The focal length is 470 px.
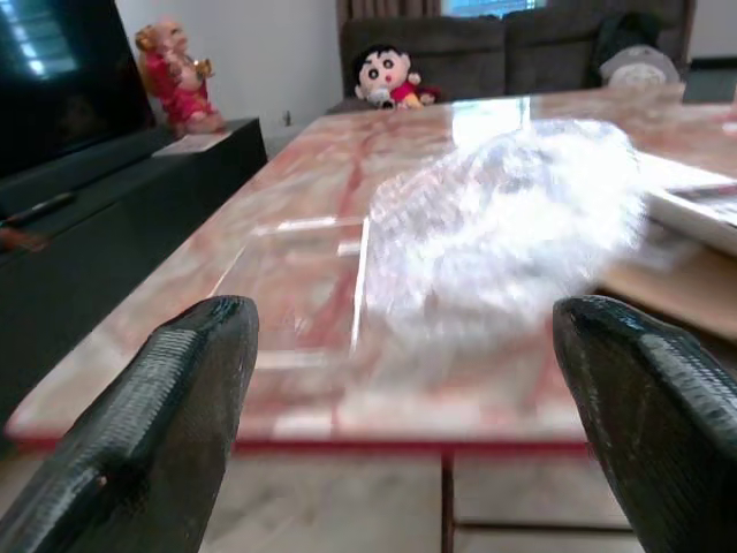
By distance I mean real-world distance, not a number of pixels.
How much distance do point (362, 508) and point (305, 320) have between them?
2.574 feet

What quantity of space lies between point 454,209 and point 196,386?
0.922 feet

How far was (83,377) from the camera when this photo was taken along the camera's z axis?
0.271 metres

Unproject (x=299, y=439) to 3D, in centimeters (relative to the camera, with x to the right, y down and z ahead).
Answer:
(-3.4, 7.6, 21.5)

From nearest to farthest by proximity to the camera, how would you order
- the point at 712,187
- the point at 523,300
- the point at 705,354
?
1. the point at 705,354
2. the point at 523,300
3. the point at 712,187

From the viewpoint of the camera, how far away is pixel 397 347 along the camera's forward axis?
9.88 inches

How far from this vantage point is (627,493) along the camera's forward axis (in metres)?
0.076

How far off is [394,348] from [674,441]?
19.2cm

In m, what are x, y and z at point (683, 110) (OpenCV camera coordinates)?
(0.456, -0.240, 0.690)

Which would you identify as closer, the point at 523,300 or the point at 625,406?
the point at 625,406

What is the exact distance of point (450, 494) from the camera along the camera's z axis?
743 millimetres

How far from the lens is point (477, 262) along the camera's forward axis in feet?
0.845

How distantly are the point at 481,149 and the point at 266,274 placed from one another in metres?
0.194

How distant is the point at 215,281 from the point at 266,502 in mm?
787

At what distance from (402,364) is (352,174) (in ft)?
1.213

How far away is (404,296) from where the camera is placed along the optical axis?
258mm

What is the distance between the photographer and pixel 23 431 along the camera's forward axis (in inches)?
9.49

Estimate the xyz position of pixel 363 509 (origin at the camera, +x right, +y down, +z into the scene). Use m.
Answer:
(-0.020, 0.473, 0.934)

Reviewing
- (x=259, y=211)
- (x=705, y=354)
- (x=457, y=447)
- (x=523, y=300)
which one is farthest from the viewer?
(x=259, y=211)

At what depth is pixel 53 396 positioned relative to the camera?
0.850 feet

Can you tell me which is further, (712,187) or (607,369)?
(712,187)

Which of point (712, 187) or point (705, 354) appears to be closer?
point (705, 354)

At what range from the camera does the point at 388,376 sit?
0.240 metres
